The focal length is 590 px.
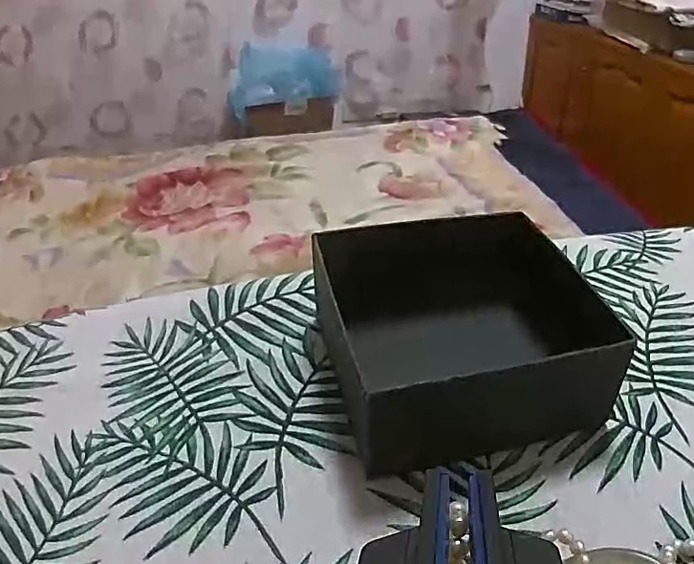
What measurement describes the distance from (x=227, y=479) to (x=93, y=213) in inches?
40.30

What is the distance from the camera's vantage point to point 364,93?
214.6cm

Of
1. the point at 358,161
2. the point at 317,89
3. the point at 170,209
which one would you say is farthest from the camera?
the point at 317,89

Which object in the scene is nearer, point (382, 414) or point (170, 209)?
point (382, 414)

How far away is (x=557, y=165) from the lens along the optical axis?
4.192 feet

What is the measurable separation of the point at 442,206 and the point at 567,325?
2.751ft

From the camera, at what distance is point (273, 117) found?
1.894 meters

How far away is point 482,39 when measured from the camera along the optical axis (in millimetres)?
2116

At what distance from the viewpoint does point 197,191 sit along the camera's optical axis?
3.926 ft

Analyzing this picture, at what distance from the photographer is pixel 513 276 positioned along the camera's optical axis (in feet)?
1.145

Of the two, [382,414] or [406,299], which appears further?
[406,299]

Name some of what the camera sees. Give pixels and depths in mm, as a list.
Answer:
- bed (229,209): 1132 mm

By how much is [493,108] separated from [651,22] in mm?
861

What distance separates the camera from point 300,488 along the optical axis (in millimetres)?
252

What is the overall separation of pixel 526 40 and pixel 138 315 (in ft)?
7.395

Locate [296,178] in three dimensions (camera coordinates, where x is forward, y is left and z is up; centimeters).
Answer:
(124.3, 11.0, 22.0)

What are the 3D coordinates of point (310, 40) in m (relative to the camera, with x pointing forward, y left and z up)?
(2.025, 0.161, 0.878)

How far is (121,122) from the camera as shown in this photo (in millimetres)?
1966
